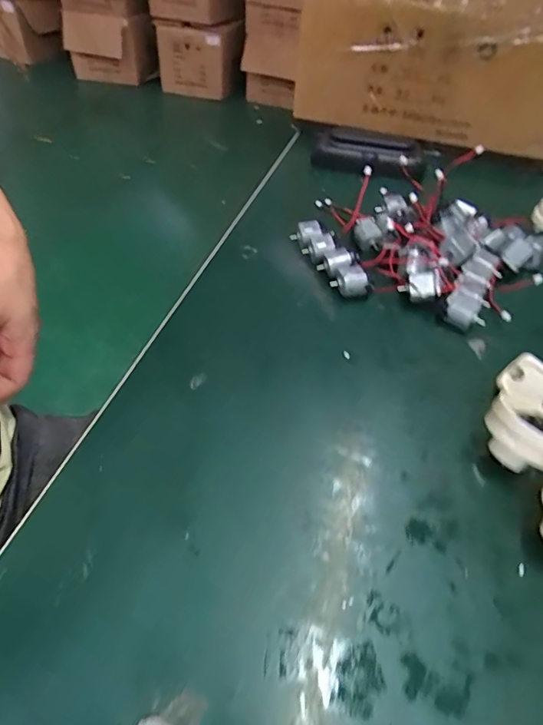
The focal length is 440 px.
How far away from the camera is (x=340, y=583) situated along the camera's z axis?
0.179m

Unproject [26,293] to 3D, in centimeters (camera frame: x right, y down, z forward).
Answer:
(-20.7, -5.8, 37.1)

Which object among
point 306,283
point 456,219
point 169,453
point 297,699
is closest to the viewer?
point 297,699

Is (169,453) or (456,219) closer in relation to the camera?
(169,453)

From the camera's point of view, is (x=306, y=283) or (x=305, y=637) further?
(x=306, y=283)

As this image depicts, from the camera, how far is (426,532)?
0.195m

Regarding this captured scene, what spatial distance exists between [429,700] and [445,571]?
4.6cm

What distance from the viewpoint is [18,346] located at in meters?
0.377

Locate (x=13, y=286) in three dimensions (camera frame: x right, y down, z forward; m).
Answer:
(-0.210, -0.061, 0.358)

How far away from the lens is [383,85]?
44.3cm

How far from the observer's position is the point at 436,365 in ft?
0.878

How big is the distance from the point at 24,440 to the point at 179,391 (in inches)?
8.83

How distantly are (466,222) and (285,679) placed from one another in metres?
0.331

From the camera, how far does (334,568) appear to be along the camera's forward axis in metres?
0.183

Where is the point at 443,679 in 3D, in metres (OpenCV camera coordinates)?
(0.062, 0.115, 0.159)

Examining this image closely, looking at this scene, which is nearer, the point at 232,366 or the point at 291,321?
the point at 232,366

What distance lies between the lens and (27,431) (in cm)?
39.7

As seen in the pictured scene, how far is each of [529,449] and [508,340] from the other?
110 mm

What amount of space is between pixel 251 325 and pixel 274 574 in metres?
0.146

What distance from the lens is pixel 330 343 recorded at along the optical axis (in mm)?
271

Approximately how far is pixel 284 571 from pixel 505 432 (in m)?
0.116

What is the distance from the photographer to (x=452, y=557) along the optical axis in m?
0.188

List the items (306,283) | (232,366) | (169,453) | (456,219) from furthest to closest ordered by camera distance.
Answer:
(456,219)
(306,283)
(232,366)
(169,453)
